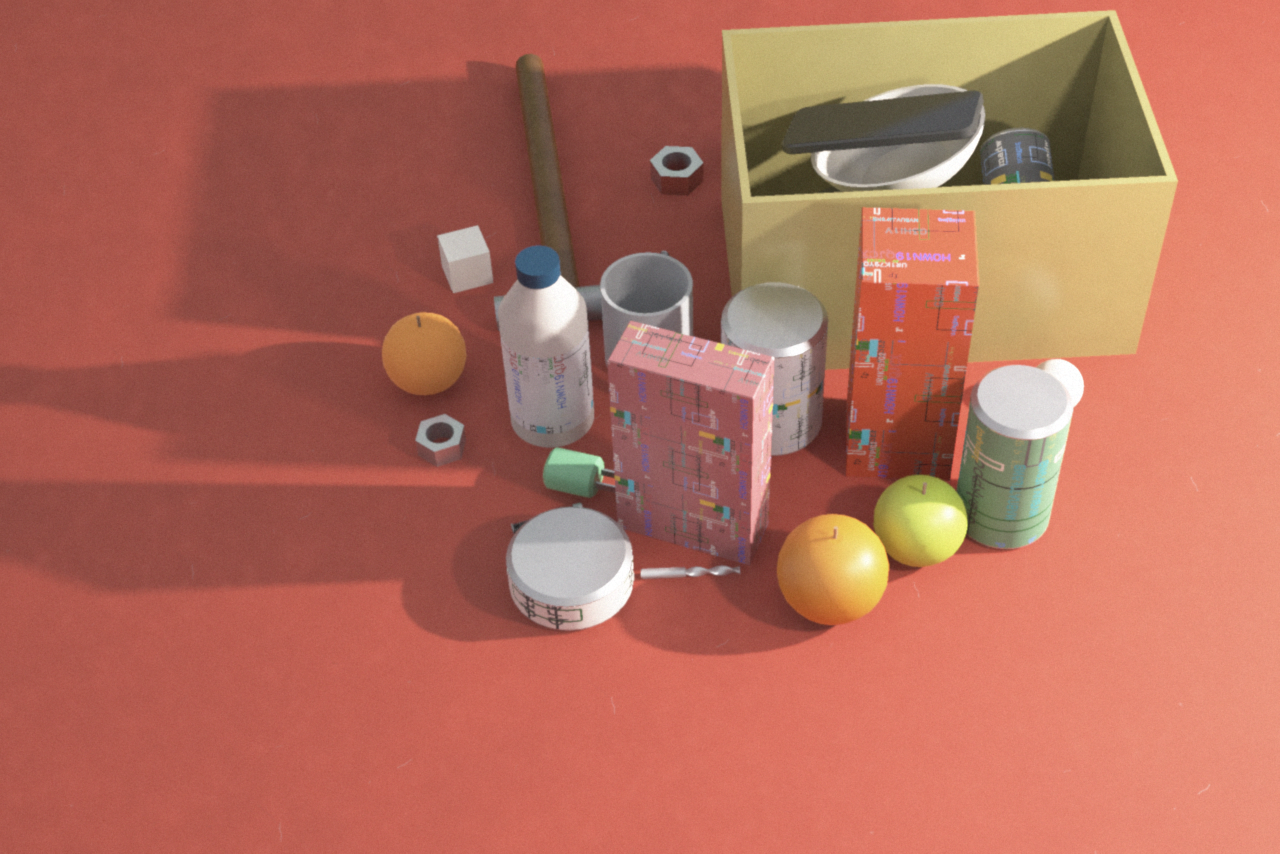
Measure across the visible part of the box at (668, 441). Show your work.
Physical span ~ 10.5 cm
Endpoints: (612, 440), (770, 445)
Span in the image = sqrt((770 - 612)**2 + (445 - 440)**2) = 158 px
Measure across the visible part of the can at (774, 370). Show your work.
Physical span ~ 12.6 cm
Endpoints: (774, 282), (774, 455)
Span in the image = 455 - 282 = 173 px
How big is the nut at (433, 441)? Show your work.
Physical span ~ 3.5 cm
Endpoints: (417, 447), (464, 433)
Span in the image = sqrt((464 - 417)**2 + (447 - 433)**2) = 49 px
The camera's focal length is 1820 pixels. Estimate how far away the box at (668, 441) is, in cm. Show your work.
Distance from the camera = focal length * physical span / span in the image = 1820 * 10.5 / 158 = 120.9 cm
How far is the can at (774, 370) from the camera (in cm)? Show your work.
Distance from the camera = focal length * physical span / span in the image = 1820 * 12.6 / 173 = 132.6 cm
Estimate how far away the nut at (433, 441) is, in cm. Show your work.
Distance from the camera = focal length * physical span / span in the image = 1820 * 3.5 / 49 = 130.0 cm
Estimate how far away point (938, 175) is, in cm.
131.0
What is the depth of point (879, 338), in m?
1.203
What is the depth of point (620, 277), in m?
1.366
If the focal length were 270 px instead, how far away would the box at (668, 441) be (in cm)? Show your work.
Distance from the camera = focal length * physical span / span in the image = 270 * 10.5 / 158 = 17.9 cm
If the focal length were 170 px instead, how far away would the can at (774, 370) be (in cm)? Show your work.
Distance from the camera = focal length * physical span / span in the image = 170 * 12.6 / 173 = 12.4 cm
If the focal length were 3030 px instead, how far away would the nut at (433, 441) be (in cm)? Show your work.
Distance from the camera = focal length * physical span / span in the image = 3030 * 3.5 / 49 = 216.4 cm
